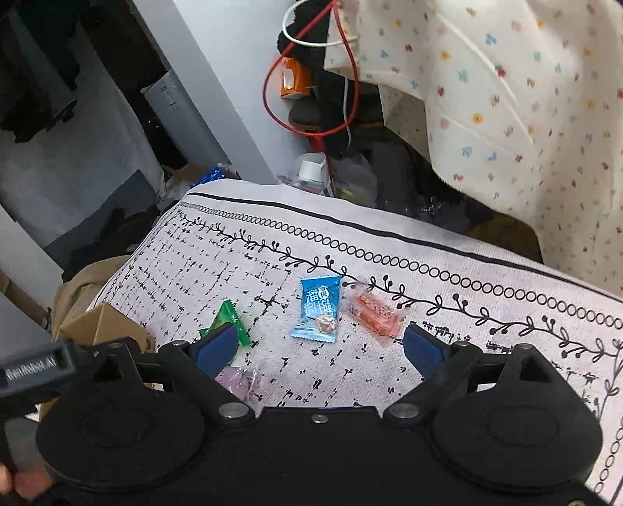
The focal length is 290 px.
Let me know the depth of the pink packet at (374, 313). It's 243 millimeters away.
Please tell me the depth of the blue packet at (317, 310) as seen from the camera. I'd estimate 270 millimeters.
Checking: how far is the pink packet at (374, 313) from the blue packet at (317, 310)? Roughly 55 millimeters in a straight line.
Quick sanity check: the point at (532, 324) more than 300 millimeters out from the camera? no
